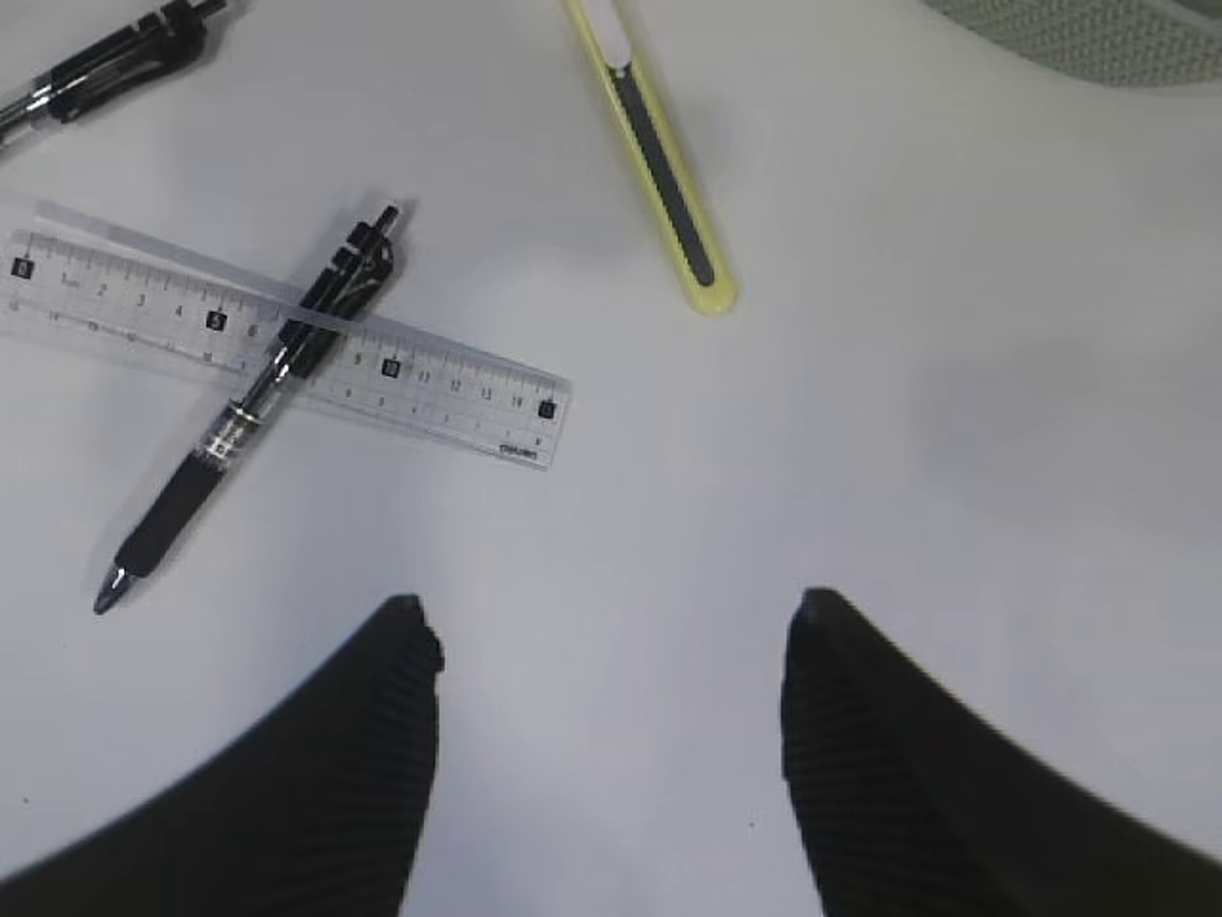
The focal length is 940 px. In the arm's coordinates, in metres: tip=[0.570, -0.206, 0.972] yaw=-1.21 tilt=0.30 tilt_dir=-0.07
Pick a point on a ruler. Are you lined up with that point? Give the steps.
Ruler: pixel (79, 297)
Spot straight below the gripper: (523, 417)
Error right in the picture ~ -0.121 m
Error up in the picture ~ 0.038 m
Picture right, in the arm's axes = (cos(yaw), sin(yaw)) = (cos(-1.21), sin(-1.21)) = (0.353, -0.936)
Picture up, in the arm's axes = (-sin(yaw), cos(yaw)) = (0.936, 0.353)
Move = error right * picture right + error up * picture up = -0.121 * (0.353, -0.936) + 0.038 * (0.936, 0.353) = (-0.007, 0.127) m
Target = tip + move = (0.570, -0.206) + (-0.007, 0.127) = (0.563, -0.079) m
Distance to move = sqrt((-0.007)**2 + 0.127**2) = 0.127 m
Lined up (within 0.02 m)? 0.127 >= 0.02, so no
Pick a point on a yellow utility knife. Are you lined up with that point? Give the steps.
Yellow utility knife: pixel (652, 142)
Spot straight below the gripper: (523, 417)
Error right in the picture ~ 0.042 m
Error up in the picture ~ 0.085 m
Picture right, in the arm's axes = (cos(yaw), sin(yaw)) = (cos(-1.21), sin(-1.21)) = (0.353, -0.936)
Picture up, in the arm's axes = (-sin(yaw), cos(yaw)) = (0.936, 0.353)
Move = error right * picture right + error up * picture up = 0.042 * (0.353, -0.936) + 0.085 * (0.936, 0.353) = (0.094, -0.009) m
Target = tip + move = (0.570, -0.206) + (0.094, -0.009) = (0.664, -0.215) m
Distance to move = sqrt(0.094**2 + (-0.009)**2) = 0.094 m
Lined up (within 0.02 m)? 0.094 >= 0.02, so no
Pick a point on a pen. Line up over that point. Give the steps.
Pen: pixel (167, 39)
Spot straight below the gripper: (523, 417)
Error right in the picture ~ -0.097 m
Error up in the picture ~ 0.110 m
Picture right, in the arm's axes = (cos(yaw), sin(yaw)) = (cos(-1.21), sin(-1.21)) = (0.353, -0.936)
Picture up, in the arm's axes = (-sin(yaw), cos(yaw)) = (0.936, 0.353)
Move = error right * picture right + error up * picture up = -0.097 * (0.353, -0.936) + 0.110 * (0.936, 0.353) = (0.069, 0.130) m
Target = tip + move = (0.570, -0.206) + (0.069, 0.130) = (0.639, -0.076) m
Distance to move = sqrt(0.069**2 + 0.130**2) = 0.147 m
Lined up already (within 0.02 m)? 0.147 >= 0.02, so no
